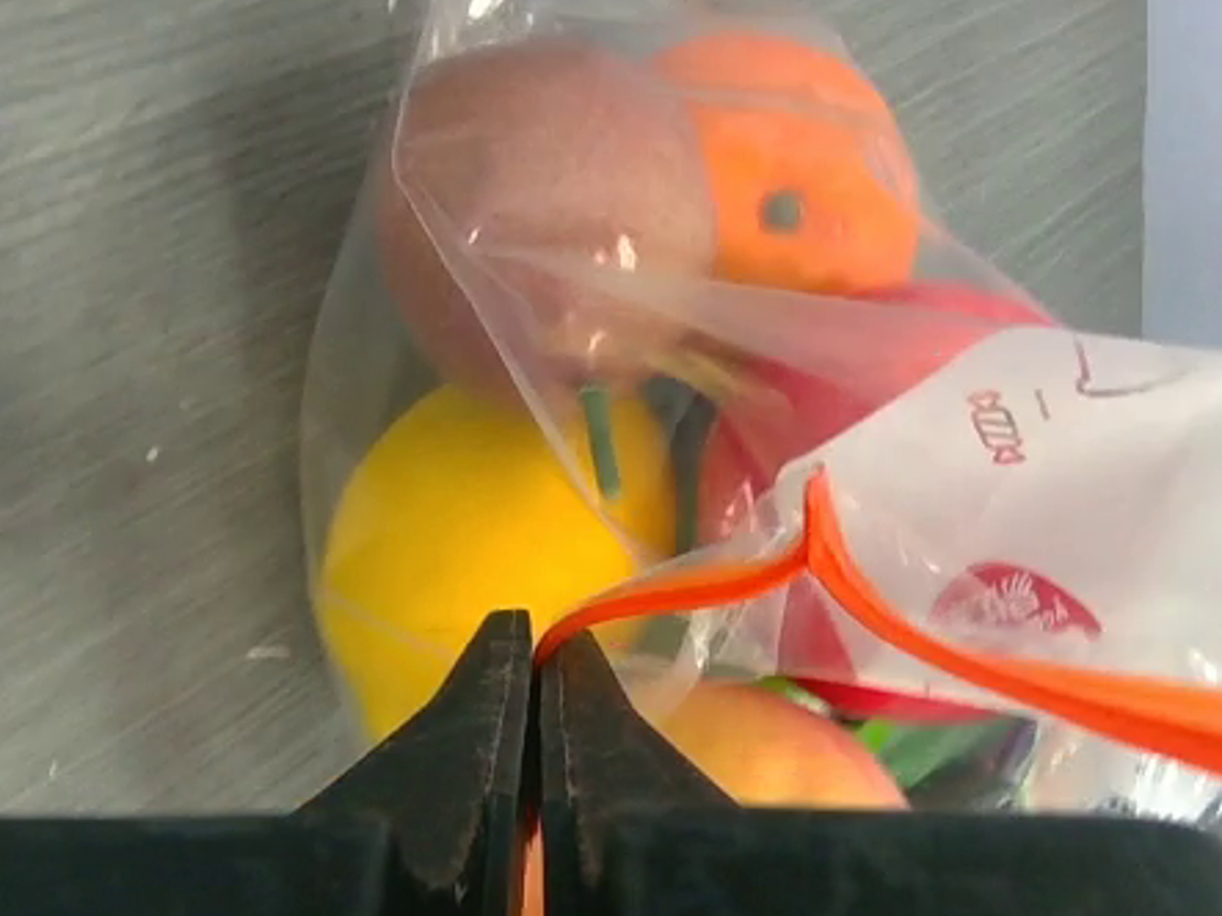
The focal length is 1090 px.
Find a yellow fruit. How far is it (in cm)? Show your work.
Pixel: (462, 525)
Edges: (321, 620), (648, 409)
Apparent size = √((648 - 321)² + (620 - 409)²) = 389 px
True size ≈ 7.2 cm
Depth = focal length · true size / apparent size = 1090 · 7.2 / 389 = 20.2 cm
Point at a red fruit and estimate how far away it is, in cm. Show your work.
Pixel: (547, 219)
Edges: (524, 43), (565, 388)
Apparent size = √((565 - 524)² + (388 - 43)²) = 347 px
True size ≈ 5.9 cm
Depth = focal length · true size / apparent size = 1090 · 5.9 / 347 = 18.5 cm
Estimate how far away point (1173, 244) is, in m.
0.549
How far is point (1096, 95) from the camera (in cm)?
43.3
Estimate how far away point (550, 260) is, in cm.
17.2
